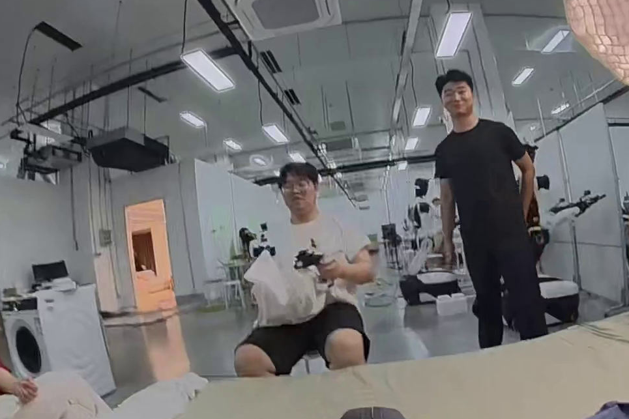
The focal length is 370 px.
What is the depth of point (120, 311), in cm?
646.3
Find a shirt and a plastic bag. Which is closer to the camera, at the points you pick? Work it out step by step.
Shirt: pixel (475, 159), depth: about 197.8 cm
Plastic bag: pixel (288, 294), depth: about 150.3 cm
Depths: 150.3 < 197.8
Closer to the camera: plastic bag
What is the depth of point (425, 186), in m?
4.598
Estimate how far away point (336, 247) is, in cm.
160.9
